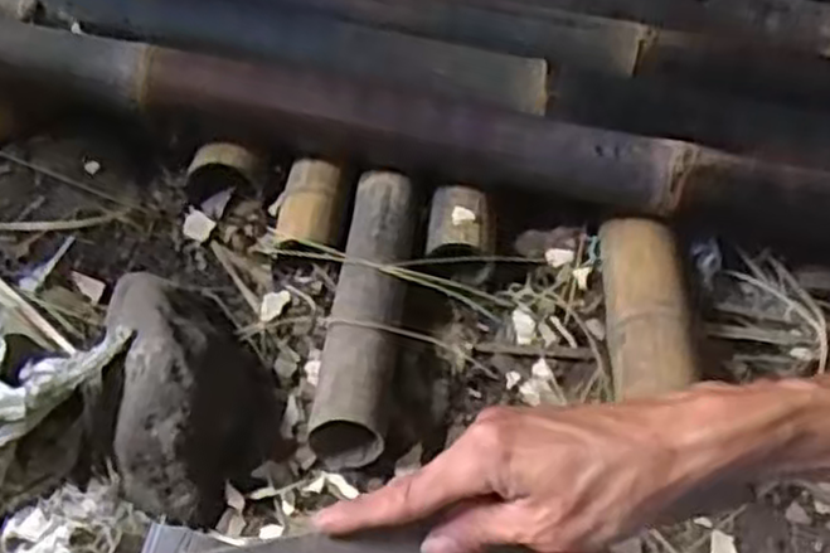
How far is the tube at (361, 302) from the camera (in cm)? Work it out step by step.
Edges: (384, 171), (340, 471)
Physical size ≈ 26.8 cm
Size in the image = √((384 - 340)² + (471 - 171)²) = 303 px
Focal length ≈ 950 px
Distance from the camera = focal length · physical size / size in the image = 950 · 26.8 / 303 = 84.0 cm
